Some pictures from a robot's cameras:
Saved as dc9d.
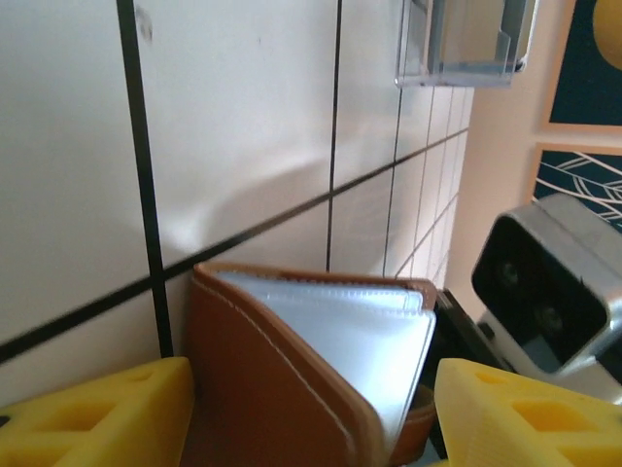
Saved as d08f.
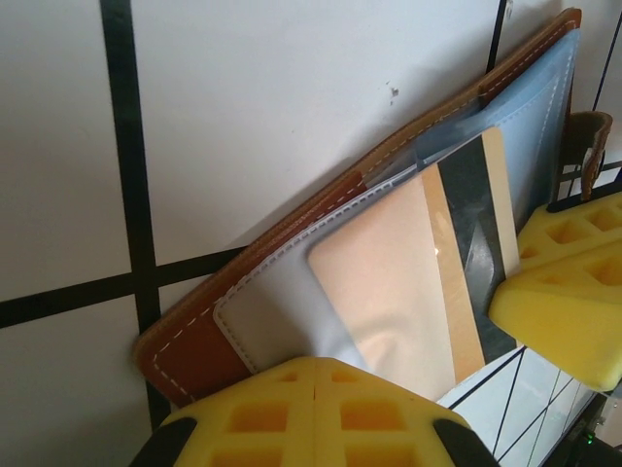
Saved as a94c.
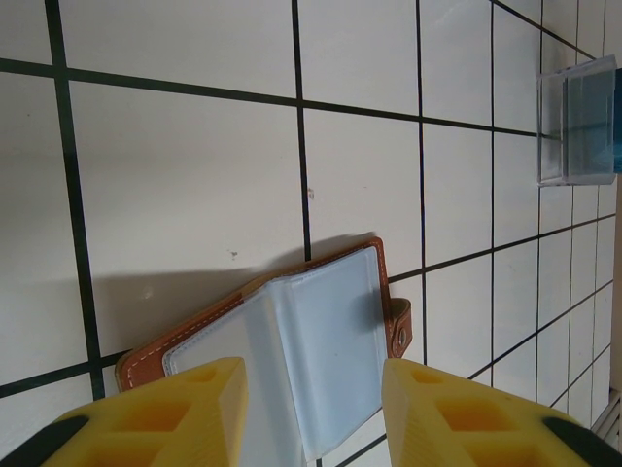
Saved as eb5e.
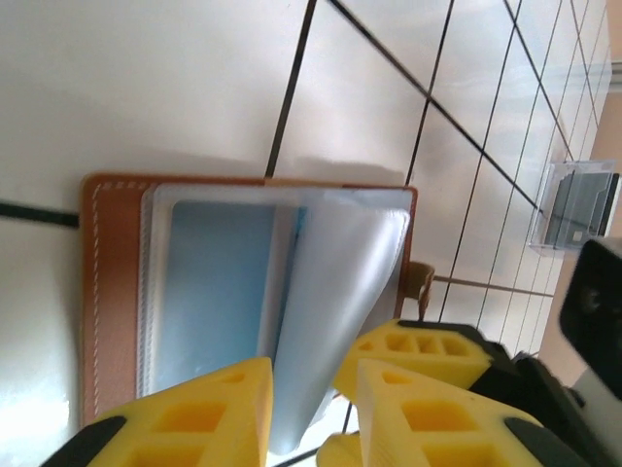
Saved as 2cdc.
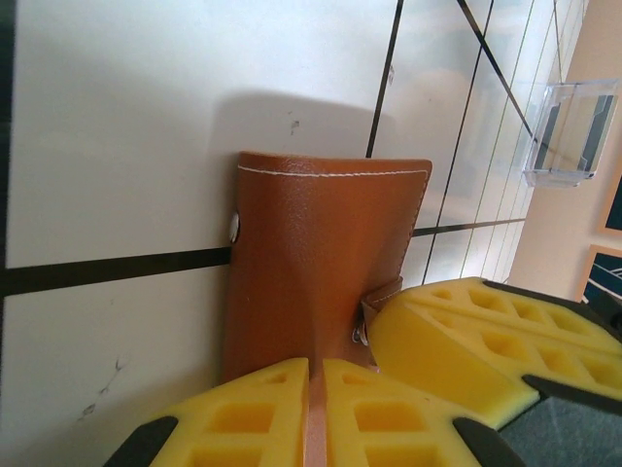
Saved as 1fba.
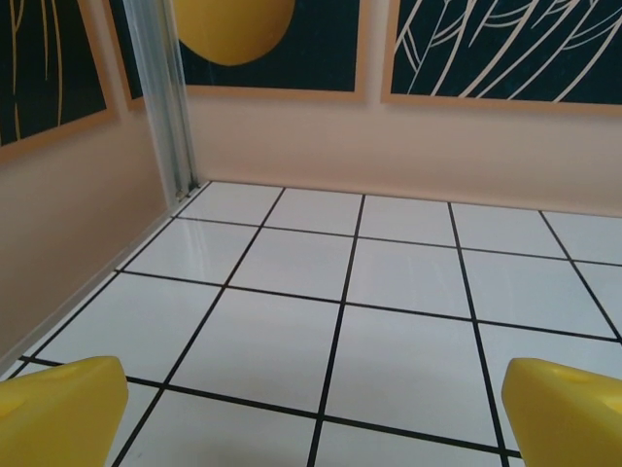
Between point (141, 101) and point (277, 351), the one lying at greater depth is point (141, 101).
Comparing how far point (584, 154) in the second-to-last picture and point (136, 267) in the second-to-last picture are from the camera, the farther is point (584, 154) in the second-to-last picture.
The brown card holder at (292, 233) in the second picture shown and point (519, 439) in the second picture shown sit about 12.0 inches from each other.
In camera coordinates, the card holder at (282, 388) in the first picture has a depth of 3.1 inches.
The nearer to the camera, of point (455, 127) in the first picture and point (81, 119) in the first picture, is point (81, 119) in the first picture.
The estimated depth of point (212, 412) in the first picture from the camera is 3.8 inches.
